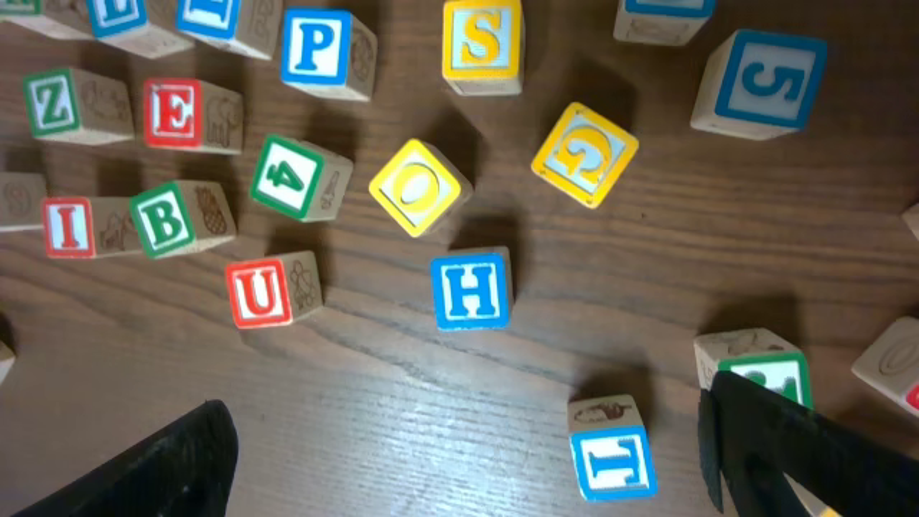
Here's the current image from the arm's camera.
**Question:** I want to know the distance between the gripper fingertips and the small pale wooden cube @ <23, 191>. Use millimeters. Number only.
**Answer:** 293

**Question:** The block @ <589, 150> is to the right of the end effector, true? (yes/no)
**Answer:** yes

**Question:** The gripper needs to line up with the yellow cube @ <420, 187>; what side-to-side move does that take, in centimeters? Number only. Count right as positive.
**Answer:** -1.5

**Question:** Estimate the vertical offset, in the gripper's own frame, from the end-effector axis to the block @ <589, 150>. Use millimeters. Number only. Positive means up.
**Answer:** 35

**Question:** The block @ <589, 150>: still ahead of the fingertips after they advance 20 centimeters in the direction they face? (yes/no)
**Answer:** no

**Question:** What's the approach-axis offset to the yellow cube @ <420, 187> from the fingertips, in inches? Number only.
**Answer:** 4.4

